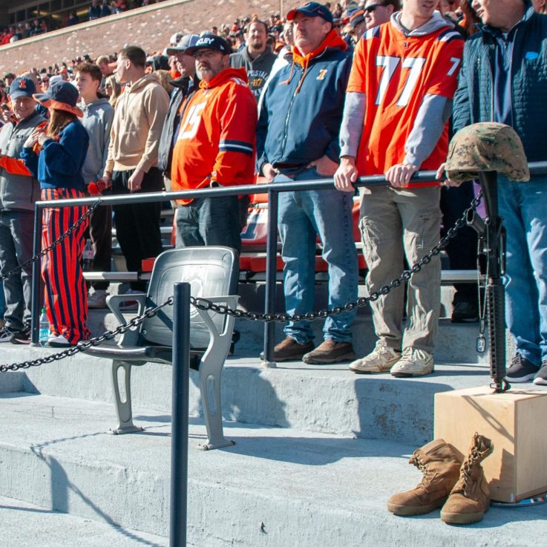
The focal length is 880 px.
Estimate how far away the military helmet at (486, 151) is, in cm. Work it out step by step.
Opposite edges: (443, 165), (528, 165)
Actual size ≈ 35.7 cm
Size in pixels = 528 - 443 = 85 px
Distance from the camera = focal length · actual size / size in pixels = 880 · 35.7 / 85 = 369.6 cm
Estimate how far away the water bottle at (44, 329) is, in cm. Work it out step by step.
Opposite edges: (43, 308), (43, 346)
Actual size ≈ 29.2 cm
Size in pixels = 346 - 308 = 38 px
Distance from the camera = focal length · actual size / size in pixels = 880 · 29.2 / 38 = 676.2 cm
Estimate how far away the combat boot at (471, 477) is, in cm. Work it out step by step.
Opposite edges: (489, 439), (451, 525)
Actual size ≈ 34.3 cm
Size in pixels = √((489 - 451)² + (525 - 439)²) = 94 px
Distance from the camera = focal length · actual size / size in pixels = 880 · 34.3 / 94 = 321.1 cm
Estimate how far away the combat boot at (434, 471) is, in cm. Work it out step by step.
Opposite edges: (440, 439), (400, 516)
Actual size ≈ 32.5 cm
Size in pixels = √((440 - 400)² + (516 - 439)²) = 87 px
Distance from the camera = focal length · actual size / size in pixels = 880 · 32.5 / 87 = 328.7 cm
